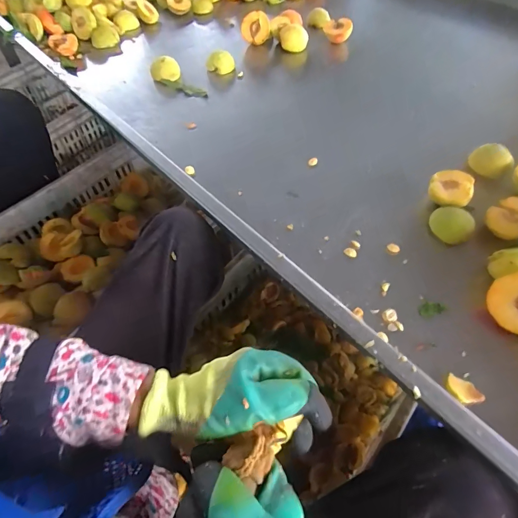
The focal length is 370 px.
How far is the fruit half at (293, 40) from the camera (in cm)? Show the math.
Edges: (294, 23), (294, 53)
Actual size ~ 7.0 cm
Size in the image = 53 - 23 = 30 px
Distance = focal length * actual size / size in the image = 370 * 7.0 / 30 = 86.3 cm
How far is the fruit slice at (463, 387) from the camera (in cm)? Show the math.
Edges: (449, 373), (480, 403)
Actual size ~ 4.5 cm
Size in the image = sqrt((480 - 449)**2 + (403 - 373)**2) = 43 px
Distance = focal length * actual size / size in the image = 370 * 4.5 / 43 = 38.7 cm
